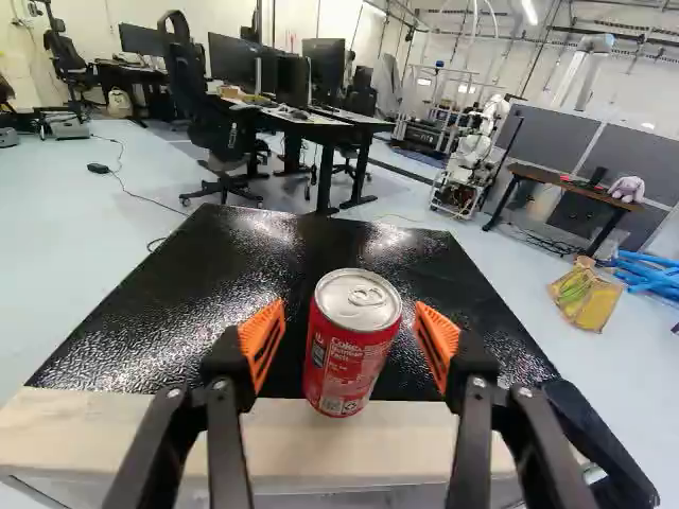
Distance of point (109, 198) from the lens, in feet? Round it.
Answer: roughly 6 feet
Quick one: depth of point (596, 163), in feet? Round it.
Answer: roughly 8 feet
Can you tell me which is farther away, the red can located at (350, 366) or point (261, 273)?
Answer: point (261, 273)
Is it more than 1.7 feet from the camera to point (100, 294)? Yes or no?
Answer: yes
